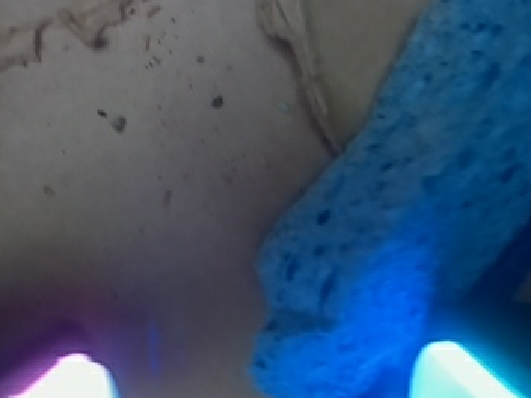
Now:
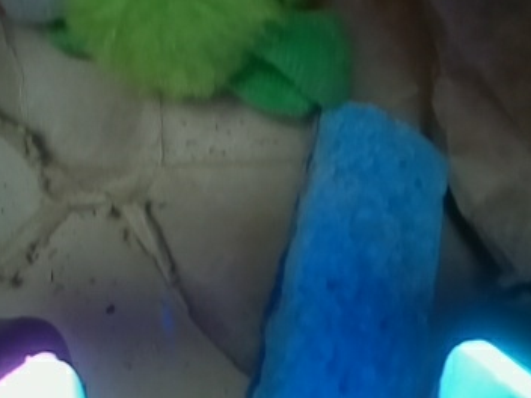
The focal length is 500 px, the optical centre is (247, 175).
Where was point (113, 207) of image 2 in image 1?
out of view
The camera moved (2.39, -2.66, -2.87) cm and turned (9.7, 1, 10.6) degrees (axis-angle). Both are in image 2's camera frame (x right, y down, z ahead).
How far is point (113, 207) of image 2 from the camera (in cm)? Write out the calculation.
Same point in image 1: out of view, so can't triangulate
Depth ≈ 10.8 cm
